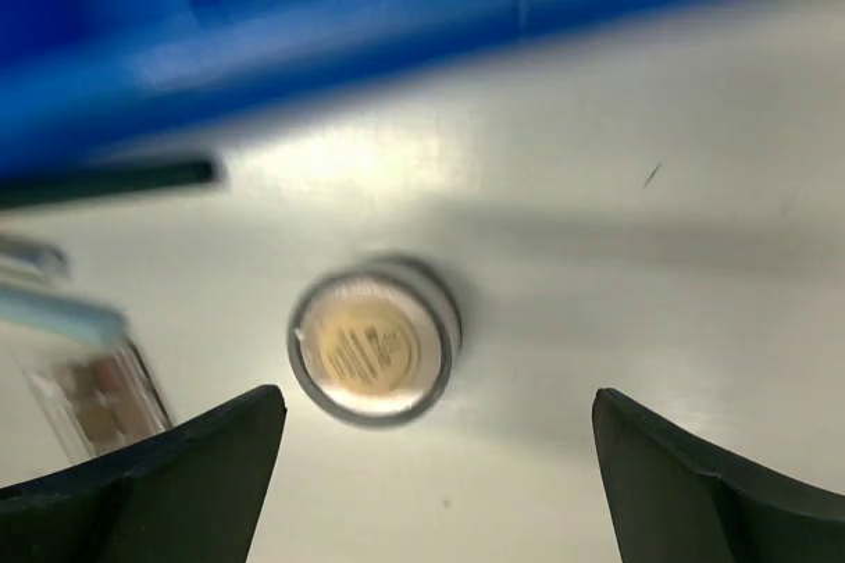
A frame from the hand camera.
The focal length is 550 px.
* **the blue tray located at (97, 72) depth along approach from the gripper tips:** 4.7 centimetres.
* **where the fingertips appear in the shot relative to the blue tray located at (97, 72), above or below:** Below.
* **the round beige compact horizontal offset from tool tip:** 2.4 centimetres left.
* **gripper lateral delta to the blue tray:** 8.0 centimetres left.
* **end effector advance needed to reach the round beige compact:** 4.4 centimetres.
